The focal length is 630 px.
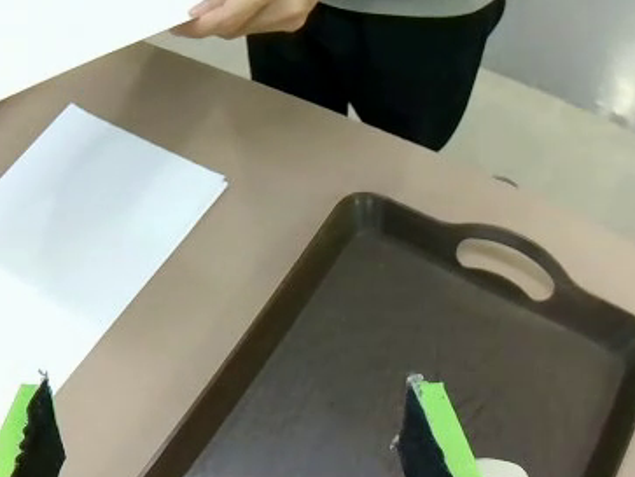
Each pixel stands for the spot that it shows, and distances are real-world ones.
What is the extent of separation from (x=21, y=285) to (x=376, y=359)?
0.316 metres

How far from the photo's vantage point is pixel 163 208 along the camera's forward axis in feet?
1.819

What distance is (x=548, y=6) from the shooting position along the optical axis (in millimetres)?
1983

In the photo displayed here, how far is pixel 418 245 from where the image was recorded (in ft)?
1.677

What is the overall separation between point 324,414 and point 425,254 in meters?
0.154

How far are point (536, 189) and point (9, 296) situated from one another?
139.9 cm

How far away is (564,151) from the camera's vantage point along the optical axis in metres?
1.666

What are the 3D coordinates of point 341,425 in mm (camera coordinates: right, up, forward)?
(20, -134, 441)

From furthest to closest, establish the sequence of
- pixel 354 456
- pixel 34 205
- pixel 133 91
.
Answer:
pixel 133 91
pixel 34 205
pixel 354 456

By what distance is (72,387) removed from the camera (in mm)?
469

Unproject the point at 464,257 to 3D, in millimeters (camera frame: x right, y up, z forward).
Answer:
(120, -16, 504)

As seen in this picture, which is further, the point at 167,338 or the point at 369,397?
the point at 167,338

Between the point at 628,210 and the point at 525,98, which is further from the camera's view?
the point at 525,98

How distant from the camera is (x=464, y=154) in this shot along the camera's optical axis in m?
1.675

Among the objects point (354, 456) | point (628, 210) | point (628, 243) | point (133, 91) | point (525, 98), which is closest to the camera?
point (354, 456)

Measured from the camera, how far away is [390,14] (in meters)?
0.697

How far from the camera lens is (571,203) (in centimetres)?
157.9

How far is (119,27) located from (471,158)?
4.544 feet

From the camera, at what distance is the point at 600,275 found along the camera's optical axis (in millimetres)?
496

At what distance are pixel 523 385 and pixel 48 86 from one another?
0.576 metres

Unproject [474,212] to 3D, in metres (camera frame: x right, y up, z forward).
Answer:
(0.137, 0.022, 0.536)

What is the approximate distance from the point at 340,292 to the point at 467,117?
1.368 metres

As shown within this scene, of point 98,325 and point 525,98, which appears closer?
point 98,325
